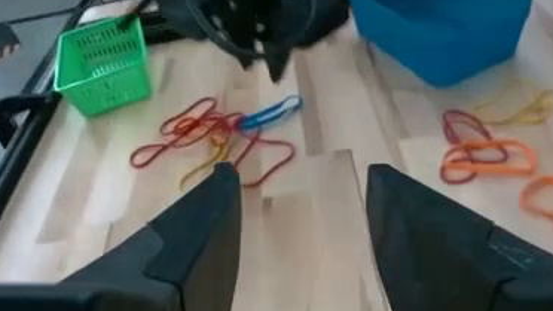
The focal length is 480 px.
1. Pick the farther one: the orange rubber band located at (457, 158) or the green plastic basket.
the green plastic basket
